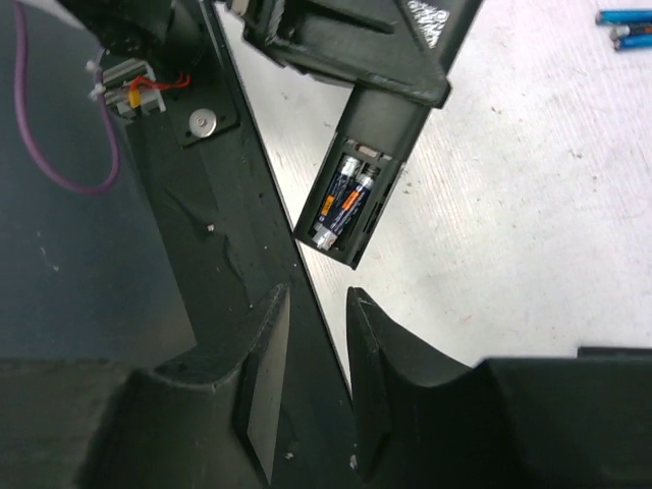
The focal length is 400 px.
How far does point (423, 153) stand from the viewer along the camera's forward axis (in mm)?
376

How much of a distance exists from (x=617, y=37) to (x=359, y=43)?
29.6cm

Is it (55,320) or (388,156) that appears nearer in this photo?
(388,156)

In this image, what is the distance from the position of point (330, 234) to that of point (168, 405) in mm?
169

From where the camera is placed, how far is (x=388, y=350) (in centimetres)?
8.4

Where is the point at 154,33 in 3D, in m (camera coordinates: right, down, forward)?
(-0.129, -0.160, 0.303)

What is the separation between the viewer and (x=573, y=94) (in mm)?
353

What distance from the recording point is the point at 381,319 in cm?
10.6

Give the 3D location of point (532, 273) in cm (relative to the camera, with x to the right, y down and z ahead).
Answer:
(18.9, 2.8, 36.1)

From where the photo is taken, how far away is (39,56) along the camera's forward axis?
0.446 metres

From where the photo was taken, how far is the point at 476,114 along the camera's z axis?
0.367m

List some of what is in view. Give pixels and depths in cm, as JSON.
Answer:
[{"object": "remote control", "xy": [360, 194], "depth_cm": 20.1}]

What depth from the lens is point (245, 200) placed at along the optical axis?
40.7 centimetres

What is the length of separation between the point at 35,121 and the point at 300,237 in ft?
1.354

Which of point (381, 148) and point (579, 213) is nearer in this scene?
point (381, 148)

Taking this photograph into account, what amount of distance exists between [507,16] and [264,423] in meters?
0.410

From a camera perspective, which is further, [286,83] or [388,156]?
[286,83]

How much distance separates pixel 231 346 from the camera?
0.087m
